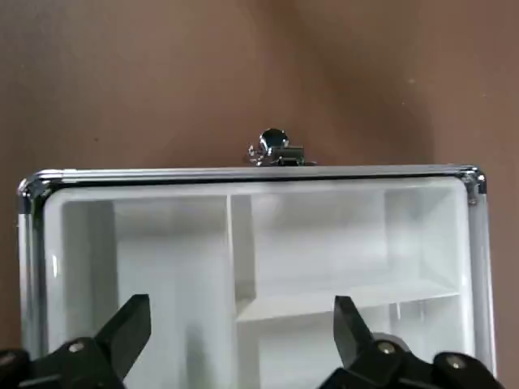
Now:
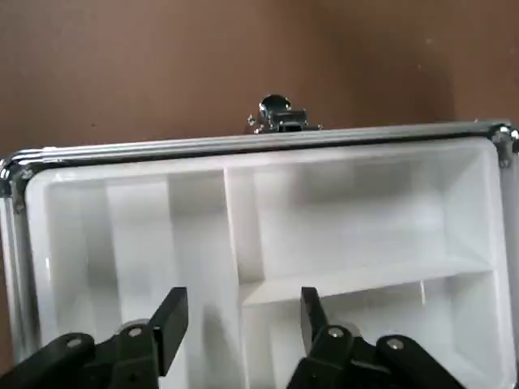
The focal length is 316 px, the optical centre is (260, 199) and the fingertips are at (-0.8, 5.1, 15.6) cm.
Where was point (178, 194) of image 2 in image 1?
[181, 215]
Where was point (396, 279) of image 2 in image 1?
[373, 301]
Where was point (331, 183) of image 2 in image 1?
[320, 212]
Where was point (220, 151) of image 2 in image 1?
[224, 179]
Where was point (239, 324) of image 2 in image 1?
[232, 338]
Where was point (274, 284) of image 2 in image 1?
[265, 301]
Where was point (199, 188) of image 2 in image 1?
[201, 210]
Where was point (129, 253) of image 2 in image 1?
[131, 263]
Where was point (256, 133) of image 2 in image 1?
[258, 165]
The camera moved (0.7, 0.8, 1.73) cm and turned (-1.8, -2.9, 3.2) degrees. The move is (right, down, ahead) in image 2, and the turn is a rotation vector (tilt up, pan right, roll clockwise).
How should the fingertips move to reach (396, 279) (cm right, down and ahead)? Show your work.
Same point in image 1: (373, 301)
Lens distortion: small
Without the rotation = (373, 301) rotated by (1.8, 2.9, -3.2) degrees = (396, 285)
Disparity in y = 285 − 279 = 6 px, too small to triangulate
Depth by eye ≈ 18.4 cm
Right of the camera ≈ 8.0 cm
Down from the camera ≈ 4.8 cm
Offset = (right, down, depth) − fingertips = (8.0, 4.8, 18.4) − (-0.8, 5.1, 15.6) = (8.8, -0.3, 2.8) cm
If I closed now, would that point be between the fingertips? no
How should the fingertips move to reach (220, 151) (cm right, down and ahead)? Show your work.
Same point in image 1: (224, 179)
Lens distortion: small
Without the rotation = (224, 179) rotated by (1.8, 2.9, -3.2) degrees = (239, 171)
Disparity in y = 171 − 151 = 20 px
Pixels from centre = 171 − 199 = -28 px
Depth = (focal length × move down − pixels from centre × move ahead) / disparity = (316 × 0.8 − (-28) × 1.73) / 20 = (252.8 − (-48.44)) / 20 = 301.24 / 20 = 15.1 cm
Right of the camera = (x − centre x) × depth / focal length = (220 − 260) × 15.1 / 316 = -1.9 cm
Down from the camera = (y − centre y) × depth / focal length = (151 − 199) × 15.1 / 316 = -2.3 cm
Offset = (right, down, depth) − fingertips = (-1.9, -2.3, 15.1) − (-0.8, 5.1, 15.6) = (-1.1, -7.4, -0.5) cm
If I closed now, would that point be between the fingertips? no
